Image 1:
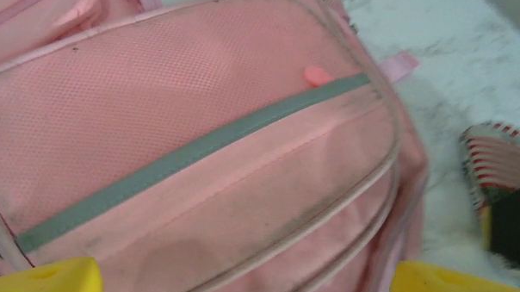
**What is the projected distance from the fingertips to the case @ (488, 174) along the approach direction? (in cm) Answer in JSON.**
{"answer_cm": 20.2}

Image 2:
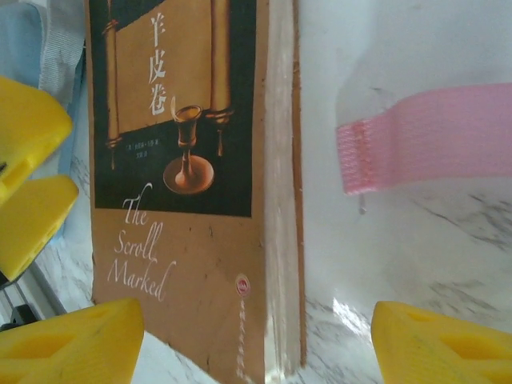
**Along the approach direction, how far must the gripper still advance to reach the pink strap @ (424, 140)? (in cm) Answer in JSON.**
{"answer_cm": 3.1}

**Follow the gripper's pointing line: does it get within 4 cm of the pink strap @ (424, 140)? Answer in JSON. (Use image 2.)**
{"answer": false}

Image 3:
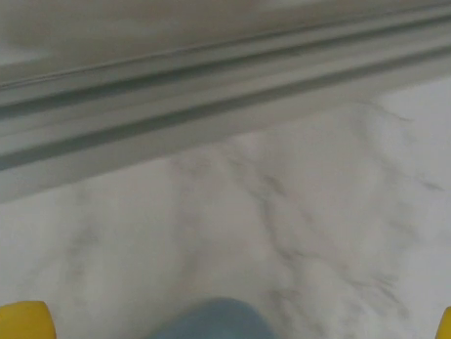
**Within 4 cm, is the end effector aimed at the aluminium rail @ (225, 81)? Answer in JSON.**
{"answer": true}

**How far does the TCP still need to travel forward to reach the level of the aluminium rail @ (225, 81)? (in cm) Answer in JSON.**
{"answer_cm": 17.9}

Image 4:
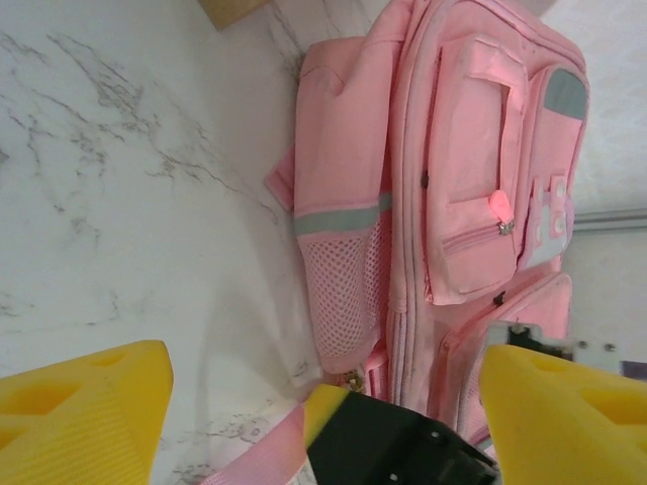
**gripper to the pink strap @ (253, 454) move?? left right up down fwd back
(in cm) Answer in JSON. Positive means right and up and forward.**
{"right_cm": -3.8, "up_cm": -13.2, "forward_cm": 5.8}

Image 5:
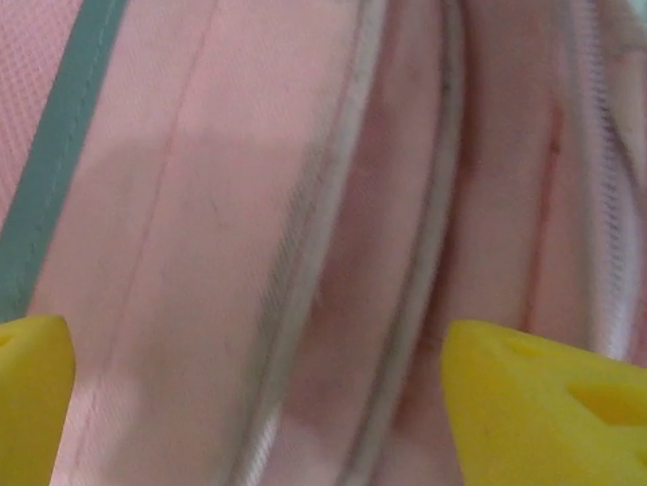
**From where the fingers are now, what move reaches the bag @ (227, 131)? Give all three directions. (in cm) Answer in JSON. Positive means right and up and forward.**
{"right_cm": -0.6, "up_cm": 3.2, "forward_cm": 2.4}

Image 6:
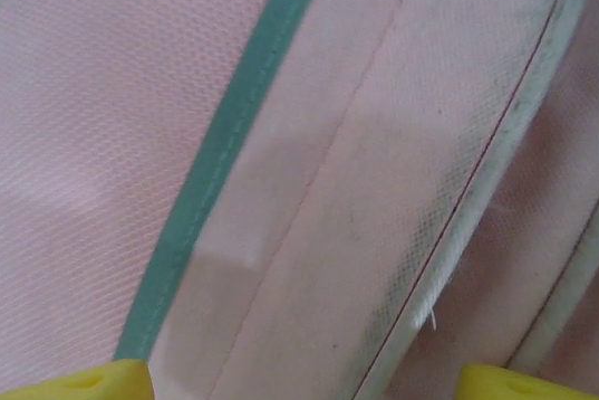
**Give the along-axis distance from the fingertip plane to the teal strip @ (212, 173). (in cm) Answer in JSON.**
{"answer_cm": 2.9}

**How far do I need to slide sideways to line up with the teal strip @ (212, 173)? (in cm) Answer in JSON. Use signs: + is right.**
{"right_cm": -2.2}

